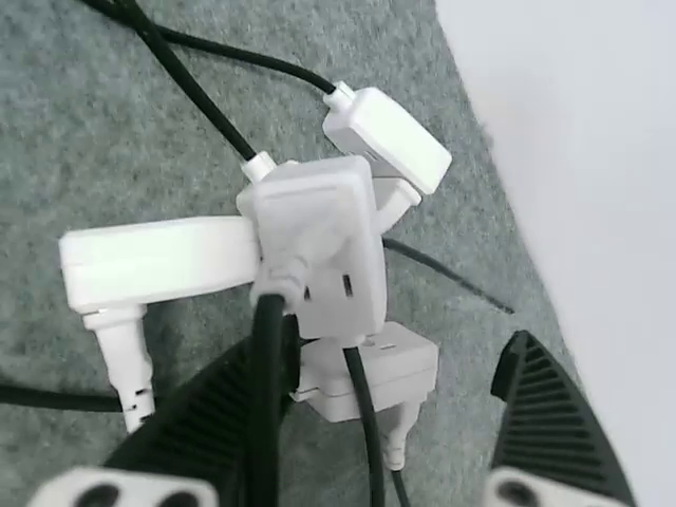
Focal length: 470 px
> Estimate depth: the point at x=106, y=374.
14.4 centimeters.
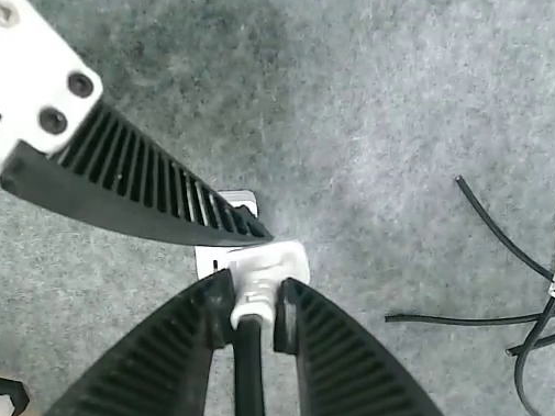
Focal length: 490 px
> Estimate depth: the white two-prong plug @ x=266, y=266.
14.1 centimeters.
